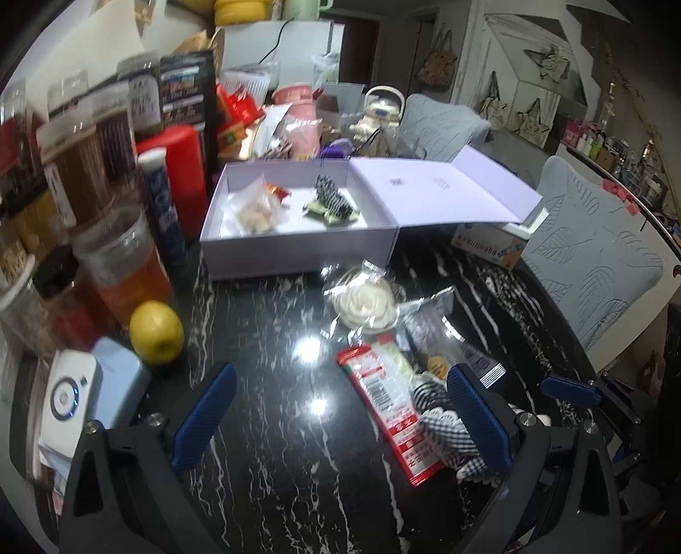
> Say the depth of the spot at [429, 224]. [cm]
29.9 cm
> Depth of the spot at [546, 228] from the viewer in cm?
51.7 cm
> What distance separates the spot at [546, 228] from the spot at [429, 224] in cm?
49.6 cm
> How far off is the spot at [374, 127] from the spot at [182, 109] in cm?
41.4 cm
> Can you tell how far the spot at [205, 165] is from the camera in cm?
36.9 cm
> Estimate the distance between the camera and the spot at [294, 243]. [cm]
27.4 cm
